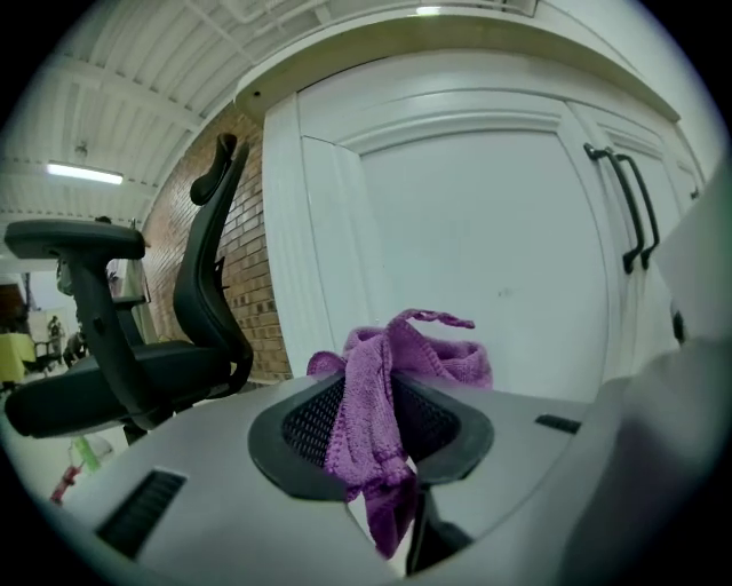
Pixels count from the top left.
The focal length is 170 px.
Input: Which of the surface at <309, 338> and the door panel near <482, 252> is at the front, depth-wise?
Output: Comparing how far the surface at <309, 338> and the door panel near <482, 252> are from the camera, the nearer is the door panel near <482, 252>.
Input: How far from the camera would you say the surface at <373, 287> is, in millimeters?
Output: The depth of the surface at <373, 287> is 122 millimeters.
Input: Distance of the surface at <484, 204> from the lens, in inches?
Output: The depth of the surface at <484, 204> is 3.9 inches.
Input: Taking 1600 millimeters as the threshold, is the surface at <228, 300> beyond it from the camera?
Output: no
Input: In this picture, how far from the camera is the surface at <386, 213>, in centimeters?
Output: Along the camera's viewing axis, the surface at <386, 213> is 11.7 centimeters out.
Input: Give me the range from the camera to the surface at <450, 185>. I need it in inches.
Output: Measured from the camera, the surface at <450, 185> is 4.1 inches away.
